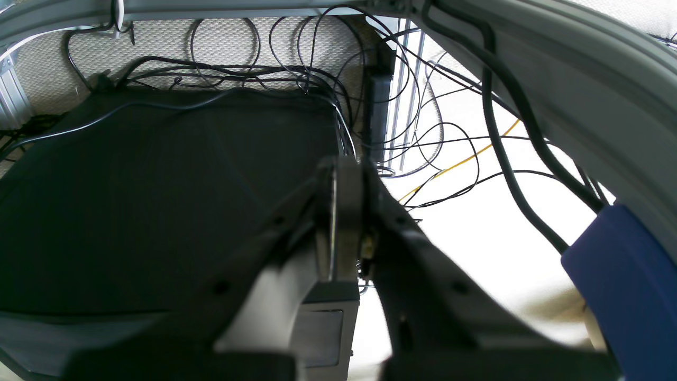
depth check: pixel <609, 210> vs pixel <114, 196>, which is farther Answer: Pixel <114, 196>.
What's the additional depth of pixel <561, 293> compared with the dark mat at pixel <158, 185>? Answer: 687 mm.
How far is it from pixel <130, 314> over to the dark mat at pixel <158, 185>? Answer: 169 mm.
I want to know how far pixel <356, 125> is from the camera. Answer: 640 mm.
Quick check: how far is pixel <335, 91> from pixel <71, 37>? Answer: 484 mm.
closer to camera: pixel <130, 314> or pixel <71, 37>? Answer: Pixel <130, 314>.
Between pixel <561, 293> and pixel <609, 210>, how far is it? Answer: 1175 mm.
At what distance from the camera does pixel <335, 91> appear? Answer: 599 mm.
